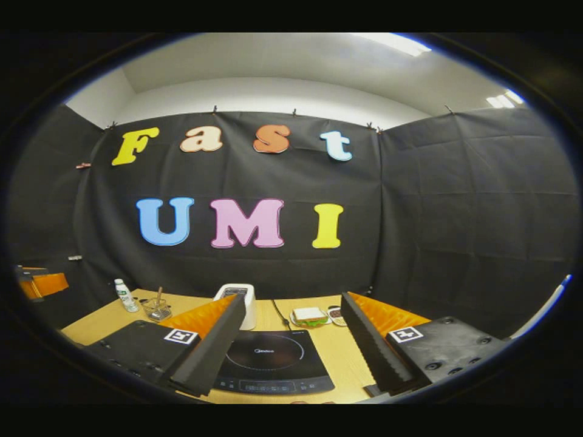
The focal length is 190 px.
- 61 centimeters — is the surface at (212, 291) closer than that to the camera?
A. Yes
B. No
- B
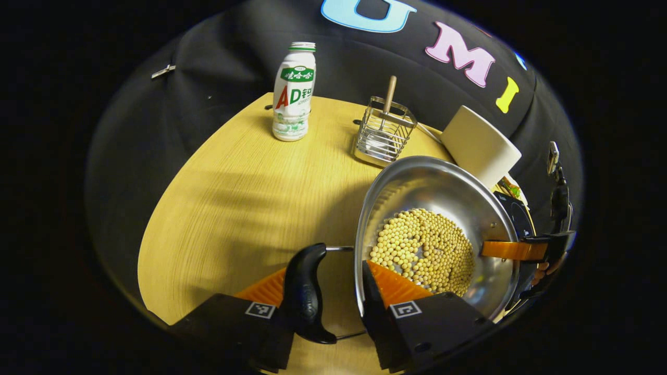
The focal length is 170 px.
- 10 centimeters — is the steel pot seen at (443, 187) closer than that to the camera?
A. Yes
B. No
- B
